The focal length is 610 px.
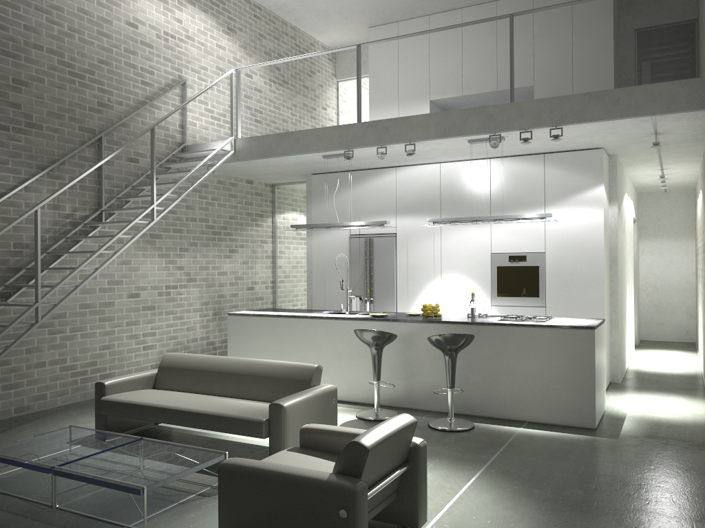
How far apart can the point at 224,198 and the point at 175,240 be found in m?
1.26

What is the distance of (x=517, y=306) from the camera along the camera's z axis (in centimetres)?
796

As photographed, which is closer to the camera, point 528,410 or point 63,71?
point 528,410

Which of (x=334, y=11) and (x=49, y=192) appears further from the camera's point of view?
(x=334, y=11)

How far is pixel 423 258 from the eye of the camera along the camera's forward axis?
28.1 feet

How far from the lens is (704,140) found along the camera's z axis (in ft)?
23.4

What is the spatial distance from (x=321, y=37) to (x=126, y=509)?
9.93 metres

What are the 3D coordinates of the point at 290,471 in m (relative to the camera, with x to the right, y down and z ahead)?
(-0.31, 1.04, 3.06)

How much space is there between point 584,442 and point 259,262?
6.27 meters

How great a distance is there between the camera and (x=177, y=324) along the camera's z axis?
28.1 ft

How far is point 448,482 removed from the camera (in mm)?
4409

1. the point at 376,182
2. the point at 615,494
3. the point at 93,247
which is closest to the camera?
the point at 615,494

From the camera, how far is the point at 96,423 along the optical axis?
5.56 metres

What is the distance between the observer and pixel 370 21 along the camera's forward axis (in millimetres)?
11075

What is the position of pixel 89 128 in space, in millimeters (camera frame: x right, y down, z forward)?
(-3140, -1617, 7299)

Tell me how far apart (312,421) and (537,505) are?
1.82 metres

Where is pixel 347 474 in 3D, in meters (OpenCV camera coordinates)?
(-0.03, 1.04, 3.03)

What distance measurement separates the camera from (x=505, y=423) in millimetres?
6011

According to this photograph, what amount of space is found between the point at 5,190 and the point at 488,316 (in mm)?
5372

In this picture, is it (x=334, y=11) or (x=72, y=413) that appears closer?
(x=72, y=413)

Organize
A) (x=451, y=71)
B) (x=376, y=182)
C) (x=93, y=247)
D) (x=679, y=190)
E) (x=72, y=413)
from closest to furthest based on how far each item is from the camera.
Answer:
(x=72, y=413), (x=93, y=247), (x=376, y=182), (x=451, y=71), (x=679, y=190)

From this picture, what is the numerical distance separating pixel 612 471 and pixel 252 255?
6770 millimetres

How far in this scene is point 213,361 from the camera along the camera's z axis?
5.78m
